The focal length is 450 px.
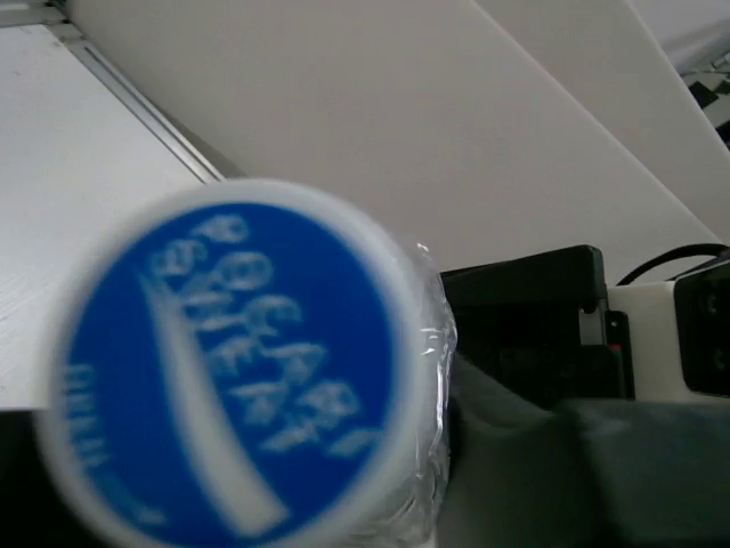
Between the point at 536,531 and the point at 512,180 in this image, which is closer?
the point at 536,531

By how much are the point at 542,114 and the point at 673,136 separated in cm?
17.9

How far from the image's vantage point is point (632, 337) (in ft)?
0.58

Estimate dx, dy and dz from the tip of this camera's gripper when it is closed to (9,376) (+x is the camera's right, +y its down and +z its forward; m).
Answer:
(-0.317, 0.070, 0.248)

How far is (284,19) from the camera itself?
606 mm

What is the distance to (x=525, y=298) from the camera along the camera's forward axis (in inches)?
6.87

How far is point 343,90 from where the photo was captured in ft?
2.08

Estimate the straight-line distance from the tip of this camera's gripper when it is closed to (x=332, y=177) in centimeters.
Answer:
58.6

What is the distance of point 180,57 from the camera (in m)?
0.66

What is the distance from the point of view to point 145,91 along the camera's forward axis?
0.70m

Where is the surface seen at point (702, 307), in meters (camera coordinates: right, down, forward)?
(0.118, 0.010, 0.157)

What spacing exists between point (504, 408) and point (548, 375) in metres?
0.11

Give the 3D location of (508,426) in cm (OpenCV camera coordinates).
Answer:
(2.2, 2.3, 6.9)

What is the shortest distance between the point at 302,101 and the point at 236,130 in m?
0.12

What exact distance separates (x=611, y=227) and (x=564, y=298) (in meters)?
0.56

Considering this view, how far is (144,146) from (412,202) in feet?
1.30

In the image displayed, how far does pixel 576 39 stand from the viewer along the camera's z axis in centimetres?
56.3

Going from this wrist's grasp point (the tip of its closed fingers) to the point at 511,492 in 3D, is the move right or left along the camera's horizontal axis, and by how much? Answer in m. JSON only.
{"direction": "right", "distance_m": 0.028}

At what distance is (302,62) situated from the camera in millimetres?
628

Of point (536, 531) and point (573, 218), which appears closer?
point (536, 531)

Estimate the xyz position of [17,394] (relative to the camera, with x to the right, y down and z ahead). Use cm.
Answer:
(-31.5, 10.2, 39.6)

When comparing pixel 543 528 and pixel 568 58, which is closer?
pixel 543 528

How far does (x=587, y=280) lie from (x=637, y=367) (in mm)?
42

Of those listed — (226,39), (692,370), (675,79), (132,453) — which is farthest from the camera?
(226,39)

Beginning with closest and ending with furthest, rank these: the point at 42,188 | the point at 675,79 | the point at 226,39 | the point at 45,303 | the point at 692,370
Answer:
1. the point at 692,370
2. the point at 45,303
3. the point at 42,188
4. the point at 675,79
5. the point at 226,39

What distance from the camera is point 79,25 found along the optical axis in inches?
26.41

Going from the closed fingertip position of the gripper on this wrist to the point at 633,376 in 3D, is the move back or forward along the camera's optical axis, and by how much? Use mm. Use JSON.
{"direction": "forward", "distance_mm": 24}
